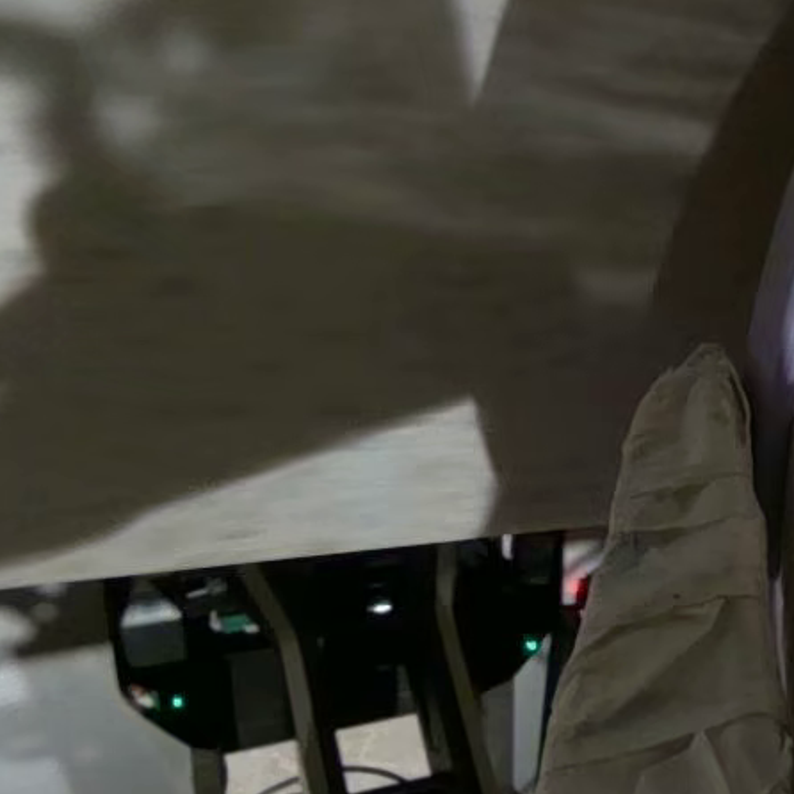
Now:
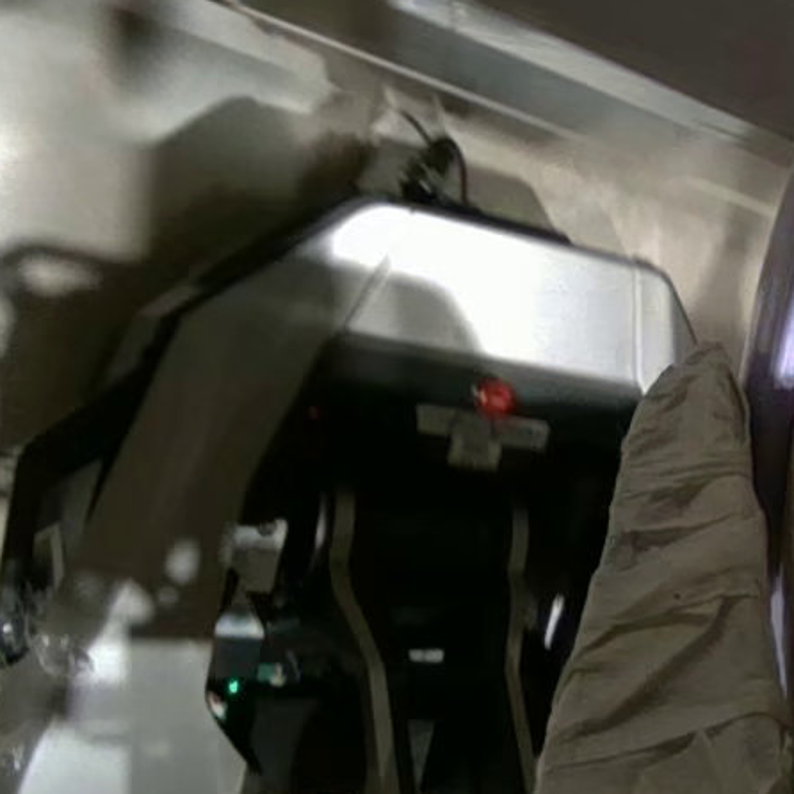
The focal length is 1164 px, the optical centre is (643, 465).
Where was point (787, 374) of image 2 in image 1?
on the gripper
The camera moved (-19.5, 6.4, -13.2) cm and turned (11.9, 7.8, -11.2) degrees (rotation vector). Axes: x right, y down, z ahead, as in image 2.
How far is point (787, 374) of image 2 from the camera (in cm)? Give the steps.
Same point in image 1: it moves with the camera, so can't triangulate
Depth by eye ≈ 11.8 cm
